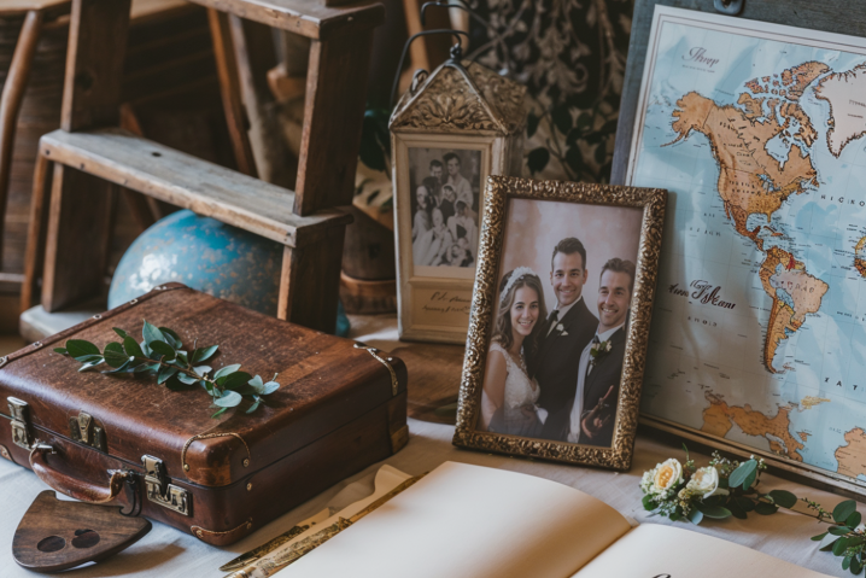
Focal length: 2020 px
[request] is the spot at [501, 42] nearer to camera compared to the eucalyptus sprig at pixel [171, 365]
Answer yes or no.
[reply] No
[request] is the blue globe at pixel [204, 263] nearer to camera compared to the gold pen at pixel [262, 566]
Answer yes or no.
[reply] No
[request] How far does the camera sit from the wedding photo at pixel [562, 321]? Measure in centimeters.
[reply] About 167.7 centimeters.
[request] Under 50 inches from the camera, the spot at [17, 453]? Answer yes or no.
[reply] No
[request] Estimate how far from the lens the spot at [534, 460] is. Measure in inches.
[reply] I'd estimate 66.5 inches.
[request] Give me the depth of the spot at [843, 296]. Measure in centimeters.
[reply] It's roughly 160.2 centimeters from the lens.
